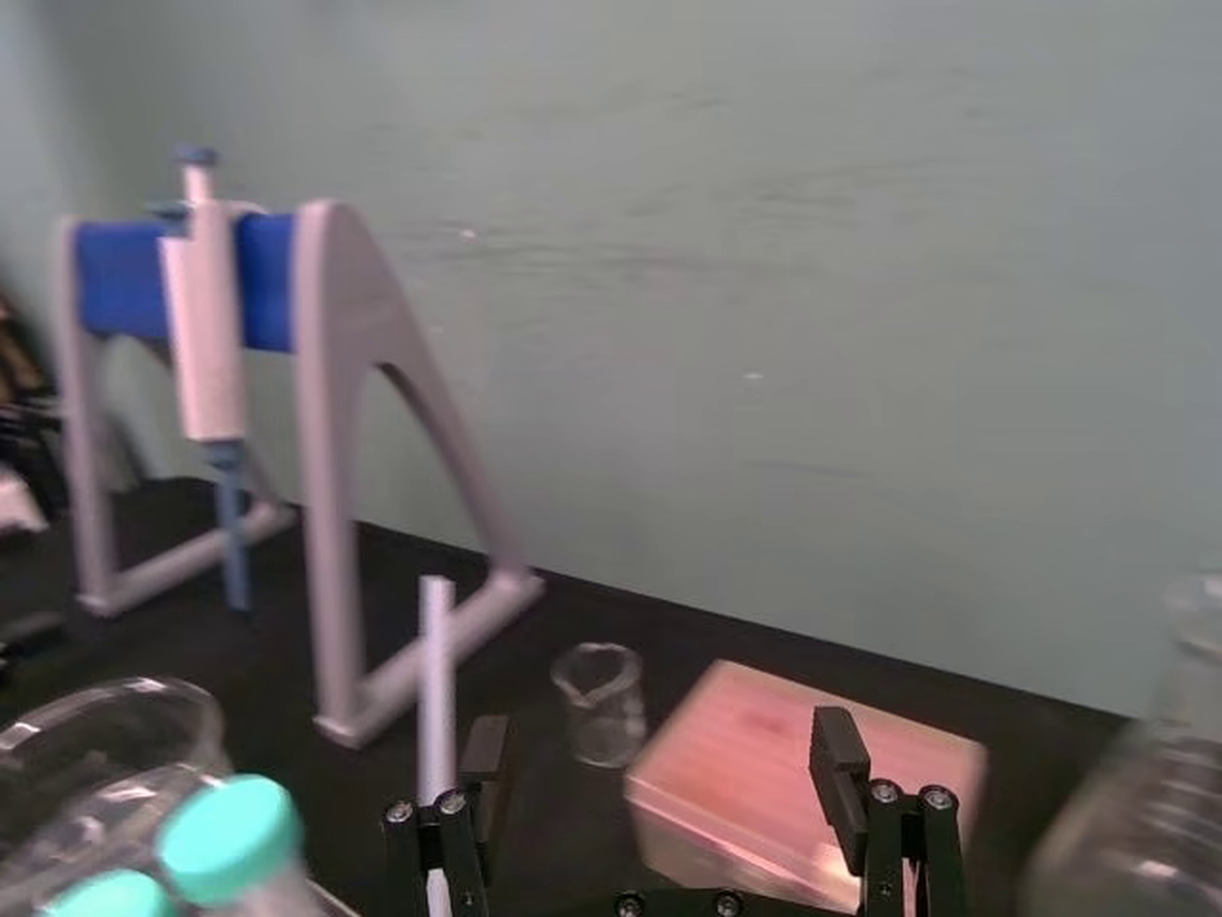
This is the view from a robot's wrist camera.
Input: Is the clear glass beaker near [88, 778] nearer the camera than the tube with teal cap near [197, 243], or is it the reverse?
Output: clear glass beaker
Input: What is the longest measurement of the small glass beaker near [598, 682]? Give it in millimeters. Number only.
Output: 61
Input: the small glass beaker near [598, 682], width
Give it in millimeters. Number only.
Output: 37
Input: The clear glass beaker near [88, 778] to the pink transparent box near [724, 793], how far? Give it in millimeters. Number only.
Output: 247
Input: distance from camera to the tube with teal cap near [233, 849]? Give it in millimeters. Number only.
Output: 208
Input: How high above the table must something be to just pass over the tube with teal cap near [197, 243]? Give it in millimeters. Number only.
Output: 294
